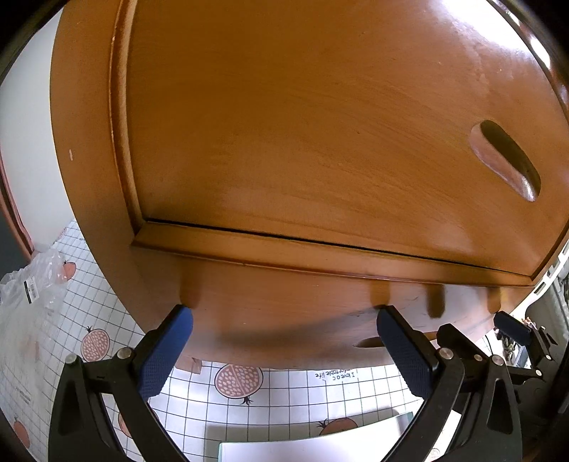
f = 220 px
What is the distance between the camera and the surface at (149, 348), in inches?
Roughly 2.8 in
